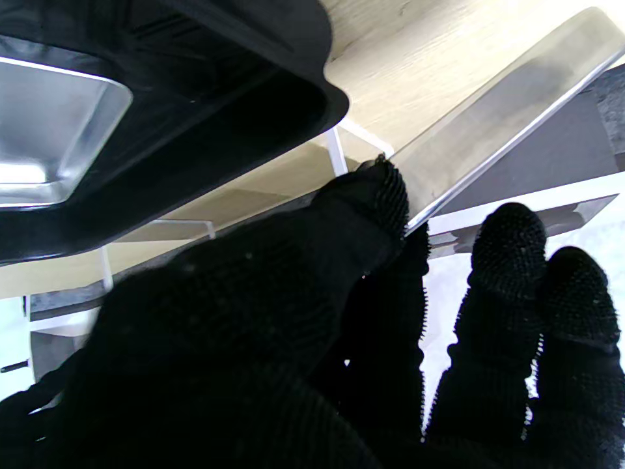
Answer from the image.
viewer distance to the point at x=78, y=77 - 23.5 centimetres
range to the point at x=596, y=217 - 41.3 centimetres
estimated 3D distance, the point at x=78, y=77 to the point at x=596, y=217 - 53.5 centimetres
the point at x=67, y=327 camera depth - 97.2 centimetres
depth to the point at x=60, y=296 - 100.1 centimetres
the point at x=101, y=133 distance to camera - 30.5 centimetres
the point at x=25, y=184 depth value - 36.3 centimetres
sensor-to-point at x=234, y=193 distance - 56.3 centimetres
